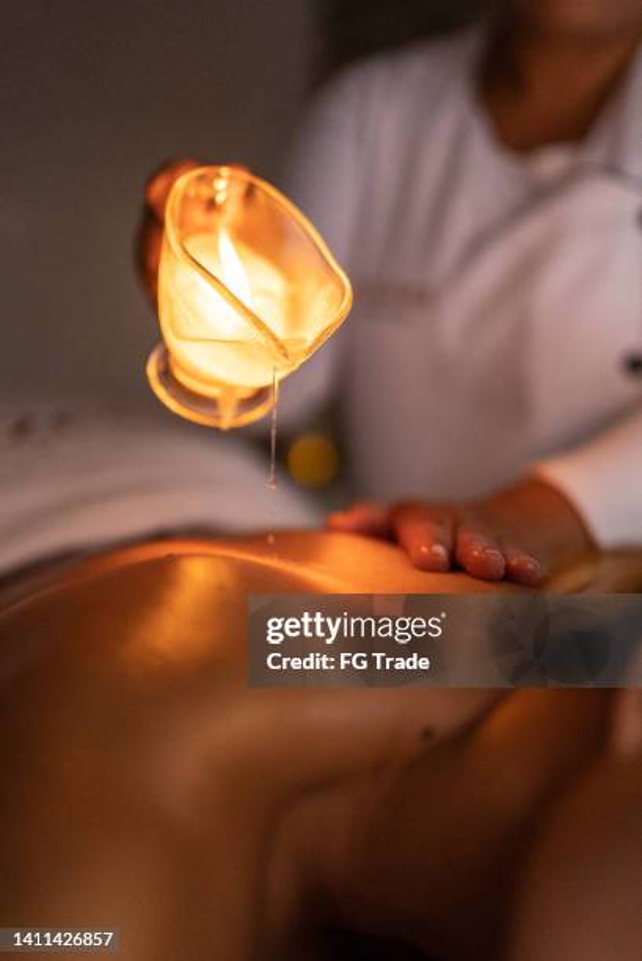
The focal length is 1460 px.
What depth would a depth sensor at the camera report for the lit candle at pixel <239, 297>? 0.567 meters
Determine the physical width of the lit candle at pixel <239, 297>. 0.076 meters
